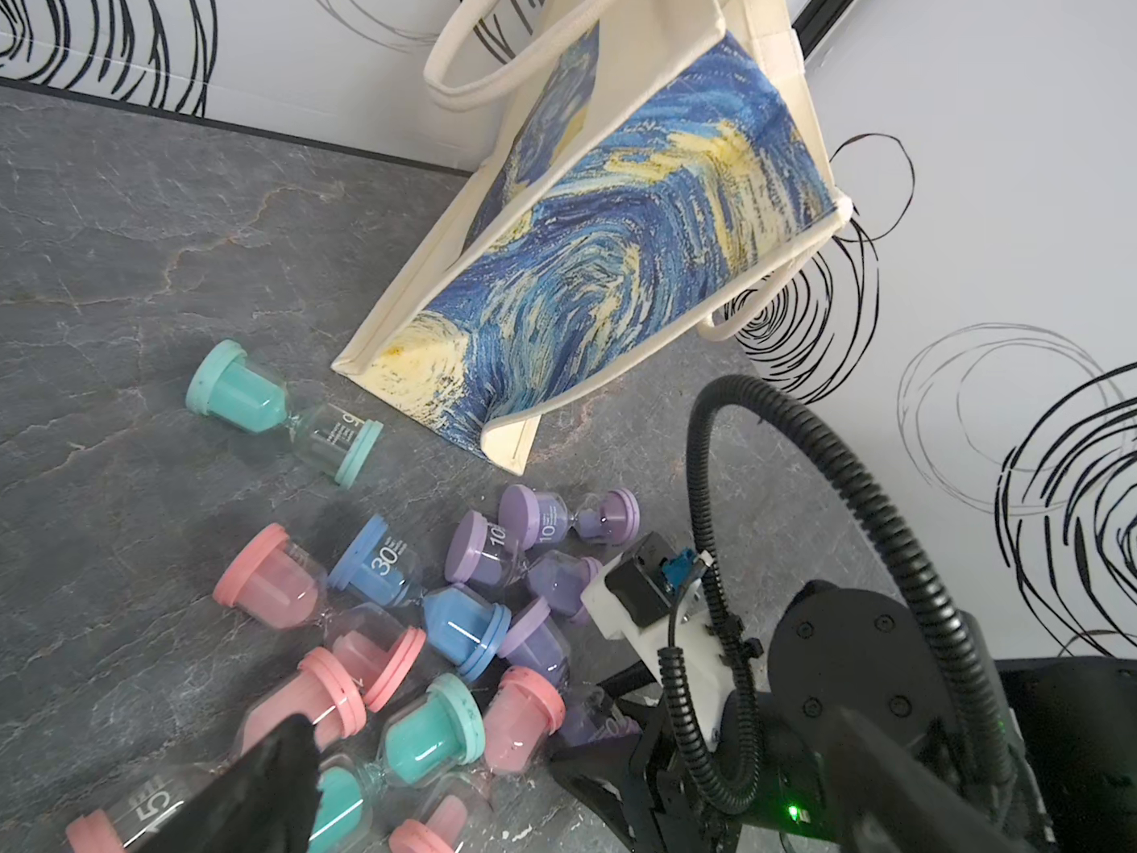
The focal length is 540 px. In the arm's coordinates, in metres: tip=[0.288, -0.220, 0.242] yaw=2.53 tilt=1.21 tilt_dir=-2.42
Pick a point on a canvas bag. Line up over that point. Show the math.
Canvas bag: at (650, 197)
Where the gripper would land: (294, 825)
Error right in the picture ≈ 0.067 m
Error up in the picture ≈ 0.257 m
Picture right, in the arm's axes = (cos(yaw), sin(yaw)) = (cos(2.53), sin(2.53)) = (-0.819, 0.574)
Picture up, in the arm's axes = (-sin(yaw), cos(yaw)) = (-0.574, -0.819)
Move = error right · picture right + error up · picture up = 0.067 · (-0.819, 0.574) + 0.257 · (-0.574, -0.819) = (-0.202, -0.172) m
Target = tip + move = (0.288, -0.220) + (-0.202, -0.172) = (0.086, -0.392) m
Distance to move = √((-0.202)² + (-0.172)²) = 0.265 m
Lined up to begin with (within 0.02 m)? 0.265 ≥ 0.02, so no
